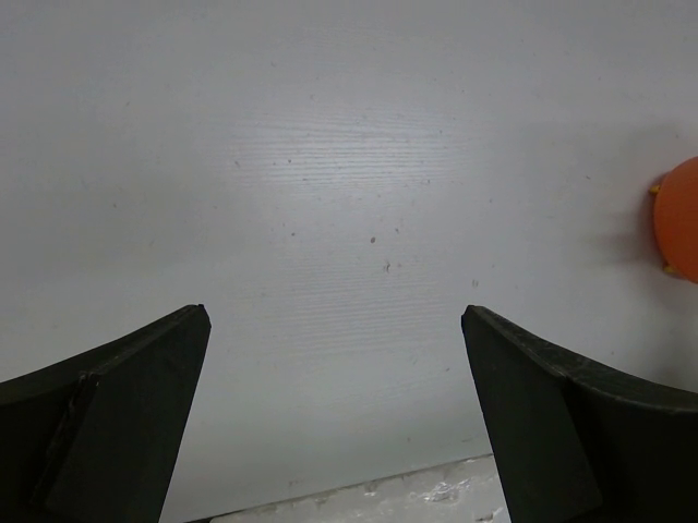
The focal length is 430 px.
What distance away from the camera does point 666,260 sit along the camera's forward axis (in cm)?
47.0

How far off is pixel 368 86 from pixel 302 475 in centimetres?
34.1

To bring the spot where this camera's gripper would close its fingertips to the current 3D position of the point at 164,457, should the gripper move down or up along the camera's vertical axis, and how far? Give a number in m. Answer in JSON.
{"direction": "down", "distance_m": 0.036}

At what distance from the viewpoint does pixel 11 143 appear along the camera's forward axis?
0.304 meters

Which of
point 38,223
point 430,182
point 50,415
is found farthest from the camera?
point 430,182

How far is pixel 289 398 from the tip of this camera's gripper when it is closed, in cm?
22.2

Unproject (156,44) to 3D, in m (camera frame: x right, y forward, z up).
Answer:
(-0.156, 0.337, 0.178)

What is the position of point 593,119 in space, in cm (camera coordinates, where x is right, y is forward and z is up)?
(26.2, 45.7, 16.1)

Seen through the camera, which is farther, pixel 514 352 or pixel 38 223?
pixel 38 223

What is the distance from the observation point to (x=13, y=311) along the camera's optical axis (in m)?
0.297

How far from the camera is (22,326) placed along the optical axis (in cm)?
29.8

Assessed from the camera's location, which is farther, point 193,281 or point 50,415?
point 193,281

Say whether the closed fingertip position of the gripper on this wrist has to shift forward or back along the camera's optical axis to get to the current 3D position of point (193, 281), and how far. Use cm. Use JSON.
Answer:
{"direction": "forward", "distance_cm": 18.3}

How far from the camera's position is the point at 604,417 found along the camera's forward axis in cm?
6.8

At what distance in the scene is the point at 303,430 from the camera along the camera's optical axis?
34.8 centimetres

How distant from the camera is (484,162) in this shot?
1.359ft

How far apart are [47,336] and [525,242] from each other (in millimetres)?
414

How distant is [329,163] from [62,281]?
22.5 centimetres

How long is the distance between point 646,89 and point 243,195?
0.468m

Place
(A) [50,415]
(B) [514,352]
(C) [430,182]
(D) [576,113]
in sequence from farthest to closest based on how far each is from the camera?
(D) [576,113] → (C) [430,182] → (B) [514,352] → (A) [50,415]

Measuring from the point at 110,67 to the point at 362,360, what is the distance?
308 mm

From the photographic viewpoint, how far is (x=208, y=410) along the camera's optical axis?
0.329m

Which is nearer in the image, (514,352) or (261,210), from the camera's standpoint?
(514,352)

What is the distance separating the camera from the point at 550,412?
87 mm

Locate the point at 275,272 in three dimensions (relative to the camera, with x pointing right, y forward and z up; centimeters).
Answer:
(-6.3, 35.1, -0.4)

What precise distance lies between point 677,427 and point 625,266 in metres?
0.476

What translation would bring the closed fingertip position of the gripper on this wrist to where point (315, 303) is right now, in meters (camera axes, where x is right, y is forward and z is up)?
(-0.025, 0.209, -0.014)
